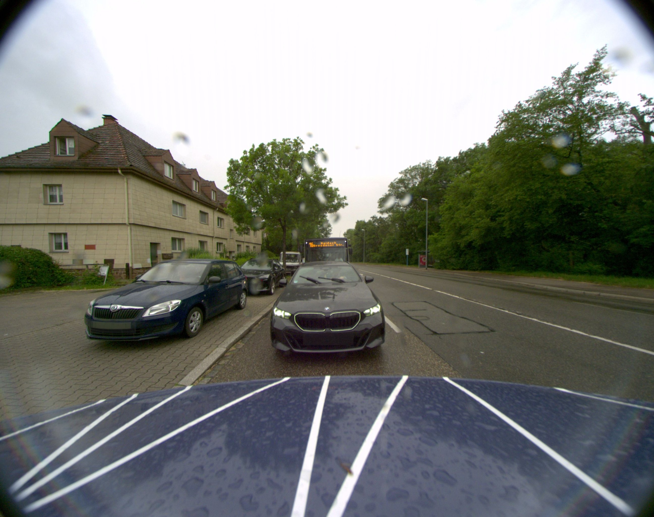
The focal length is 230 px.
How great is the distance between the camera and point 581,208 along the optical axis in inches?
544

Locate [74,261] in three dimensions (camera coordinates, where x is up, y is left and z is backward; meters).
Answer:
(-0.04, 14.20, -12.85)

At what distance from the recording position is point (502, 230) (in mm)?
20786

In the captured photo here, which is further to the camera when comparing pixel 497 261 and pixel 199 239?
pixel 497 261

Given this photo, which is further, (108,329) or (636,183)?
(636,183)

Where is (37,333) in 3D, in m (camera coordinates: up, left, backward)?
(-1.53, 6.16, -4.87)

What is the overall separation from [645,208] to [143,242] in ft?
88.1

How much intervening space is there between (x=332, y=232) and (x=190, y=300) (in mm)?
36819

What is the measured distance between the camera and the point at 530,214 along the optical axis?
15.1m

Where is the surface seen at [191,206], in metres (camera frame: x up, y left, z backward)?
(4.43, 11.09, -18.61)

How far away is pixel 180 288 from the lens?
217 inches

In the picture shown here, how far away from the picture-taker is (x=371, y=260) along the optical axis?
7433 centimetres

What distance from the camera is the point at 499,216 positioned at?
69.9ft

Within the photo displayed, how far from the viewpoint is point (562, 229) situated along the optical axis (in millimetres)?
15346

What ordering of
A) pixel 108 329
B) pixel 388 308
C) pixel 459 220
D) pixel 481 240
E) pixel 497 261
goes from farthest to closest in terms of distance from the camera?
pixel 459 220 > pixel 497 261 > pixel 481 240 > pixel 388 308 > pixel 108 329

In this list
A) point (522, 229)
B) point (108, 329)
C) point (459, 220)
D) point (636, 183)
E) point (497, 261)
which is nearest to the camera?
point (108, 329)

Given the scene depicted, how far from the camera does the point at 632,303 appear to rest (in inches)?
335

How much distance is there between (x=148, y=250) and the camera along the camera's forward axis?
1418 cm

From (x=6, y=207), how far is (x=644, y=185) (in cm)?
3335

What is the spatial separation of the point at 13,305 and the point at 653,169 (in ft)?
90.3

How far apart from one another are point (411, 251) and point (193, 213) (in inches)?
1537

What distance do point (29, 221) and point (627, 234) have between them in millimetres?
32899

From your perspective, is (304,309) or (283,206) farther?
(283,206)
